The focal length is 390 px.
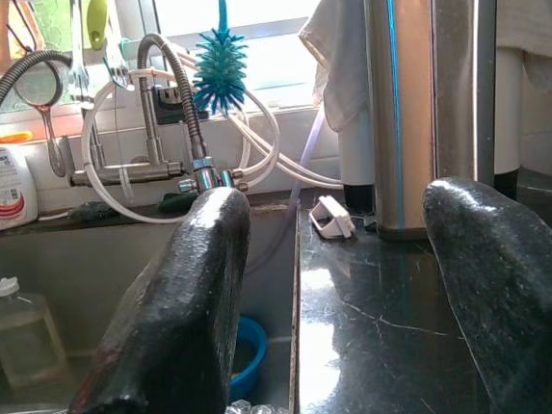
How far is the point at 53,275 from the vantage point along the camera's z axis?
0.59 m

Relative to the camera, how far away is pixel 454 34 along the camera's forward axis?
307 mm

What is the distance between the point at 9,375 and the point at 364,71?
651 mm

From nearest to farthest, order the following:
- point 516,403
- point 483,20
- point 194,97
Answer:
point 516,403 < point 483,20 < point 194,97

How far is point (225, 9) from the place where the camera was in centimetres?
42.2

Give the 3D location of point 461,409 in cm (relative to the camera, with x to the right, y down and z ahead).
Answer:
(8.0, 8.7, 16.4)

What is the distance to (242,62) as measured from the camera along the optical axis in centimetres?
40.1

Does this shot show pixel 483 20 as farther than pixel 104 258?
No

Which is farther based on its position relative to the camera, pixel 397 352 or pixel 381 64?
pixel 381 64

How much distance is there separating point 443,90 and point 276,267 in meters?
0.34

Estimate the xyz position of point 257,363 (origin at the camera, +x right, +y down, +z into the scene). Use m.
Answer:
(-0.023, 0.195, 0.481)

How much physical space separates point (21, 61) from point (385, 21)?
0.43m

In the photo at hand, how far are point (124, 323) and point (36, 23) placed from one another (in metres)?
0.72

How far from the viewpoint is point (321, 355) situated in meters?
0.21

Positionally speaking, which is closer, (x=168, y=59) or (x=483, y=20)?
(x=483, y=20)

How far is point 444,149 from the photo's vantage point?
0.33 meters

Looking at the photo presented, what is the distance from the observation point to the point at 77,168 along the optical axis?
593 millimetres

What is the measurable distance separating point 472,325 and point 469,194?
0.089 feet

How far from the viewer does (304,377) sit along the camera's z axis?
0.639 ft

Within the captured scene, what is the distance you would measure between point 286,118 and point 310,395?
1.453 feet

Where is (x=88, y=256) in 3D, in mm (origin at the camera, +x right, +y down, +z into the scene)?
(-284, 74, 581)

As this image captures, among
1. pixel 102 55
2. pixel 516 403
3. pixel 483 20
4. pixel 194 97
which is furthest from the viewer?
pixel 102 55

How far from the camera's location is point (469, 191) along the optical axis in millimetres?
82
